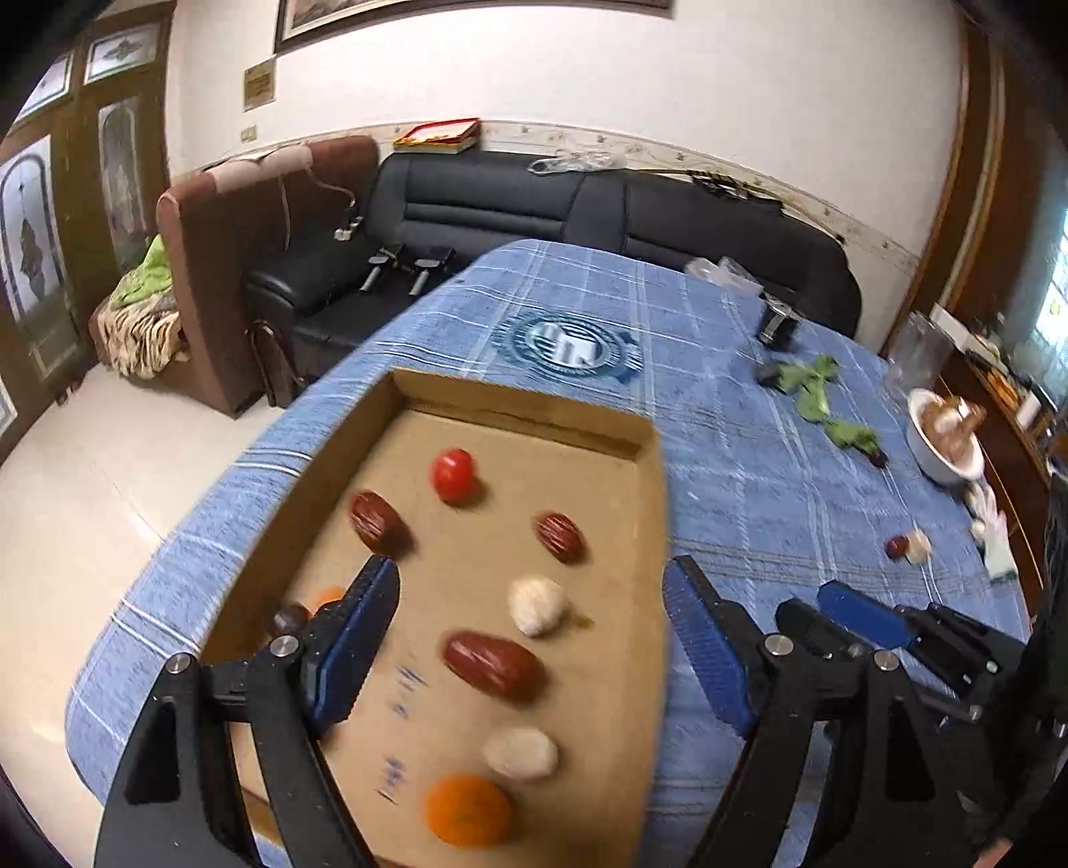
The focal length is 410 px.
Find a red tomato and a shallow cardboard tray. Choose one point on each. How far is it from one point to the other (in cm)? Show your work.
Red tomato: at (454, 475), depth ≈ 24.0 cm
Shallow cardboard tray: at (521, 418), depth ≈ 29.7 cm
Difference in the image plane ≈ 5.4 cm
Depth difference = 29.7 − 24.0 = 5.7 cm
Straight-line distance = √(difference in the image plane² + depth difference²) = √(5.4² + 5.7²) = 7.9 cm
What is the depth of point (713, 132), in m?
1.03
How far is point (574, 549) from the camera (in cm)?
22.8
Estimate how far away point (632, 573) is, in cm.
23.2
